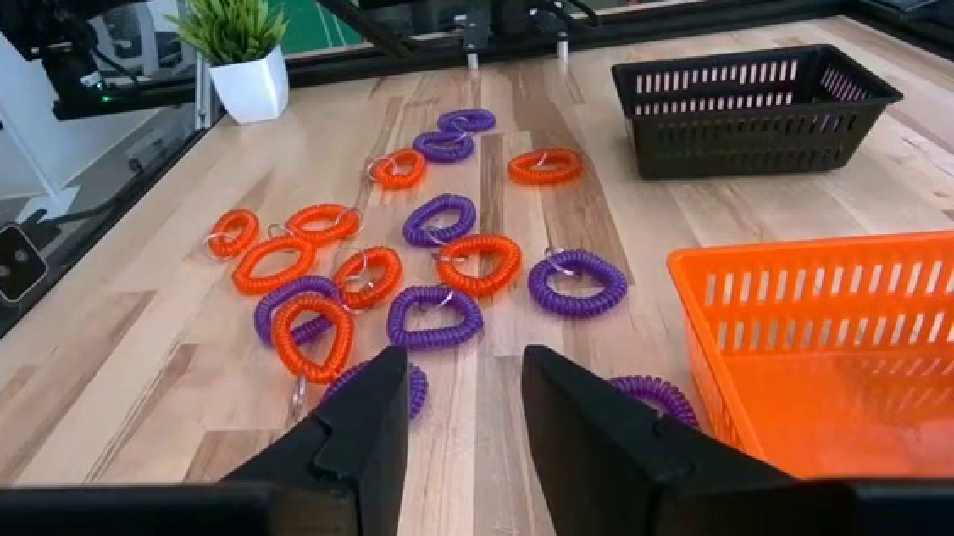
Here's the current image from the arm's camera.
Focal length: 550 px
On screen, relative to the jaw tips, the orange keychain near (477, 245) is higher.
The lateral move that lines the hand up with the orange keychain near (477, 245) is 0.024 metres right.
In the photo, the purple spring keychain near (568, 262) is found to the right of the gripper.
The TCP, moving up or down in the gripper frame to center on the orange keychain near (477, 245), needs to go 0.051 metres down.
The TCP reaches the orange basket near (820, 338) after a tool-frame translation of 0.168 metres right, 0.058 metres down and 0.122 metres forward.
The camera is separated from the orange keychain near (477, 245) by 0.351 metres.
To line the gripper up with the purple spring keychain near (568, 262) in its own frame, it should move 0.076 metres right and 0.053 metres down.
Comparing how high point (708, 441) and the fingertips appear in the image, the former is lower.
